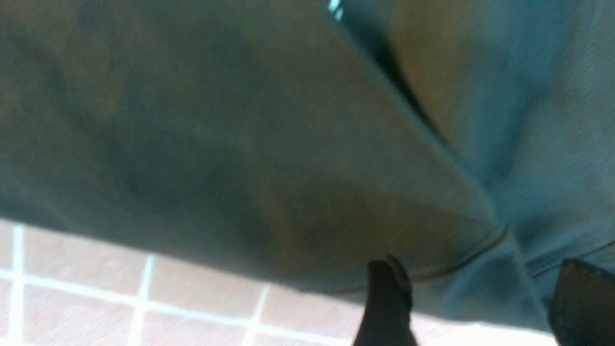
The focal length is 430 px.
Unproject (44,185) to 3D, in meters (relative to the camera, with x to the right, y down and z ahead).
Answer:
(-0.094, 0.001, 0.152)

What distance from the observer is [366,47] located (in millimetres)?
143

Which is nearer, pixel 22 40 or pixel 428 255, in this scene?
pixel 22 40

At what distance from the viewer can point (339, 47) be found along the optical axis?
142 millimetres

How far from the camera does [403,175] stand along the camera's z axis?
0.158m

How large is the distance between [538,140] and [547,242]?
44 millimetres

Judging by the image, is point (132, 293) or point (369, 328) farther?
point (132, 293)

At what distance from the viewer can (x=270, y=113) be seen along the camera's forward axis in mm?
149

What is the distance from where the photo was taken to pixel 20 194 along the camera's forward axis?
0.154 m

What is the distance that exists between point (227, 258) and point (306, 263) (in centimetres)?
3.1

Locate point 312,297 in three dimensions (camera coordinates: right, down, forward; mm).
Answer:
(-1, 49, 185)

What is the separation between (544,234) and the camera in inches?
6.70

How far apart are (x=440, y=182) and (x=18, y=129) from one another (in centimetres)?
14.6

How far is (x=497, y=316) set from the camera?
0.626ft

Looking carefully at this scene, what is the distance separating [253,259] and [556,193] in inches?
4.61

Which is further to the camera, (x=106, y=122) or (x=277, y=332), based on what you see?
(x=277, y=332)

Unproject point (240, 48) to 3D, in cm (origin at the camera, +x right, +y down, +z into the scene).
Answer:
(-2.4, -4.3, 14.1)

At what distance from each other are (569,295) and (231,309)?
12.8cm

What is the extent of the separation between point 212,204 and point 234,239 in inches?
0.65

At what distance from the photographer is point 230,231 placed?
0.166m

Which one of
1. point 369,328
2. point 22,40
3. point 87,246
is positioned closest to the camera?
point 369,328

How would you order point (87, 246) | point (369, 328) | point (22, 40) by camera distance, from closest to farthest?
1. point (369, 328)
2. point (22, 40)
3. point (87, 246)

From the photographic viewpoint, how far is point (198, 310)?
18.4 centimetres
